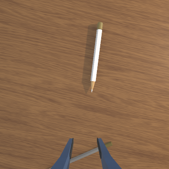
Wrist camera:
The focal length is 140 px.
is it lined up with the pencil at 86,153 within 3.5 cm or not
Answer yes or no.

No.

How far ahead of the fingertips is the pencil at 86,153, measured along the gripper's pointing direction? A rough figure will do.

0.09 m.

